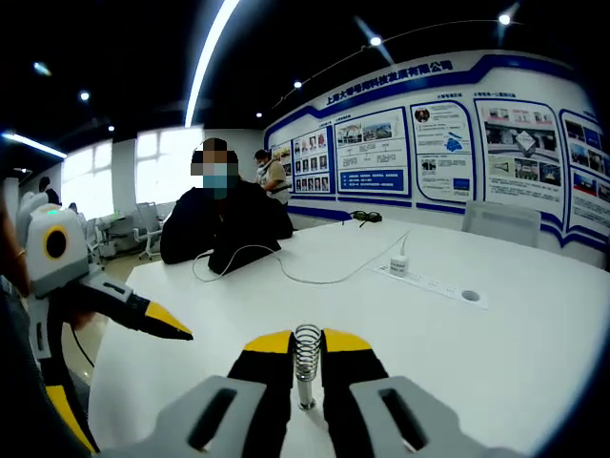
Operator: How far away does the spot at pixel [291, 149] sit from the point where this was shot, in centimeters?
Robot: 367.1 cm
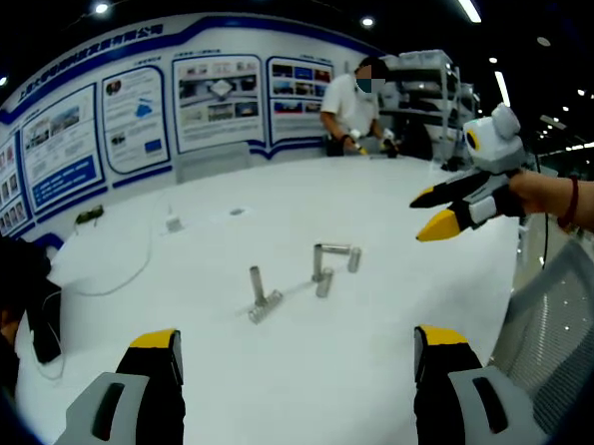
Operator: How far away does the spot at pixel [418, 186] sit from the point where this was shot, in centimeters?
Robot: 76.5 cm
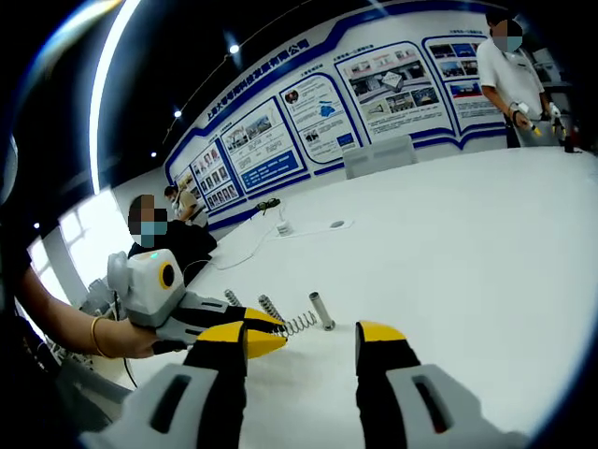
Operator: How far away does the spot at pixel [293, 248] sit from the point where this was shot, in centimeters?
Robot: 50.7 cm
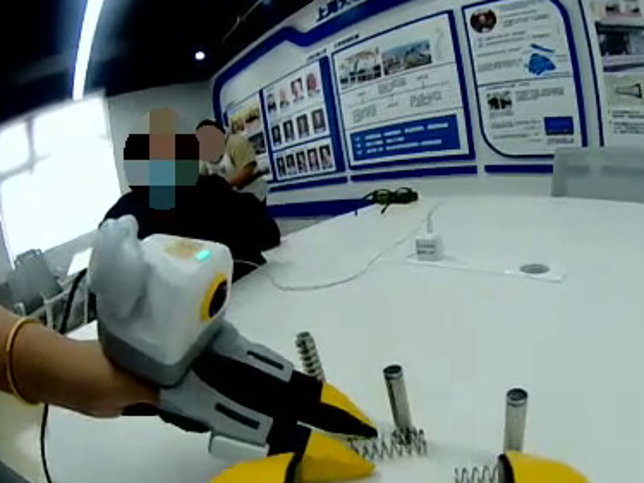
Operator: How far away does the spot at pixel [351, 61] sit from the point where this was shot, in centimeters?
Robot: 274.5 cm
